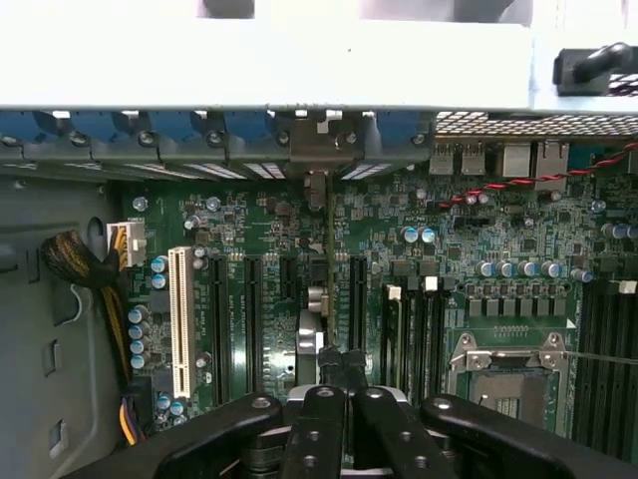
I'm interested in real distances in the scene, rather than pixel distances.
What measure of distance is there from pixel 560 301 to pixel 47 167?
0.872 ft

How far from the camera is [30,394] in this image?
0.159 metres

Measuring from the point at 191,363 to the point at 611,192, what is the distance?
270 mm

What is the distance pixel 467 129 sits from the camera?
18.2cm

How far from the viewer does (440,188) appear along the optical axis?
0.228 metres

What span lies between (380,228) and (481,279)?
0.228 ft

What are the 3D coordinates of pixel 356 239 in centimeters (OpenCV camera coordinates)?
(2.2, -0.3, 23.1)

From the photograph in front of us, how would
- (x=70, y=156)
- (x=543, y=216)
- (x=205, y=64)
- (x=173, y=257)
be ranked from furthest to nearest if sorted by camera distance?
(x=543, y=216) > (x=173, y=257) > (x=70, y=156) > (x=205, y=64)

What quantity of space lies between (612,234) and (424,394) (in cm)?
14.6

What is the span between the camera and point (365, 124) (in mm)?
117

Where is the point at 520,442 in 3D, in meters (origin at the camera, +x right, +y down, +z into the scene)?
(0.044, 0.043, 0.084)

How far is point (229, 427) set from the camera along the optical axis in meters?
0.090

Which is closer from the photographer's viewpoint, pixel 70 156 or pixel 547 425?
pixel 70 156

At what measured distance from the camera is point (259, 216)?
0.228 m

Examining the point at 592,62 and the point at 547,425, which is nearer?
the point at 592,62

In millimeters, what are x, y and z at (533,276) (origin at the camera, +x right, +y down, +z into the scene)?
(131, 20, 236)

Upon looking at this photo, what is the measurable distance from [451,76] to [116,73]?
6.6 cm

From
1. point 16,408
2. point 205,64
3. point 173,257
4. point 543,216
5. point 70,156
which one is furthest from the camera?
point 543,216

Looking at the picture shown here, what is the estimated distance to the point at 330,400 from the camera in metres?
0.103

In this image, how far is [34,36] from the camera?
0.240 feet

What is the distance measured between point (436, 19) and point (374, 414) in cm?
23.5

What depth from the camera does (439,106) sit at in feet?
0.260

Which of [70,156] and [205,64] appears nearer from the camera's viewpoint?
[205,64]
